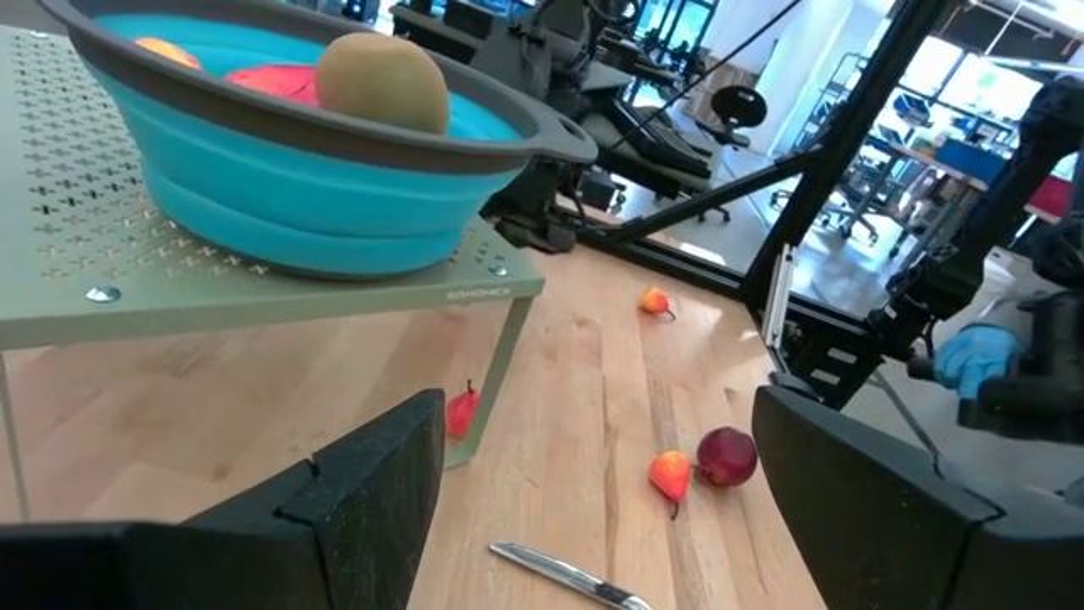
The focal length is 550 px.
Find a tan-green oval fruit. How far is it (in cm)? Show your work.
Position in the image: (381, 83)
Edges: (316, 65), (447, 92)
Span in pixels = √((447 - 316)² + (92 - 65)²) = 134 px
Physical span ≈ 5.4 cm
Depth = focal length · physical span / span in pixels = 550 · 5.4 / 134 = 22.2 cm
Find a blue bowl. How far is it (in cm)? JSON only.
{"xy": [329, 194], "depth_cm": 19.0}
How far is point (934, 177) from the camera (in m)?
4.791
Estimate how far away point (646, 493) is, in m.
0.414
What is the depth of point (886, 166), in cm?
494.4
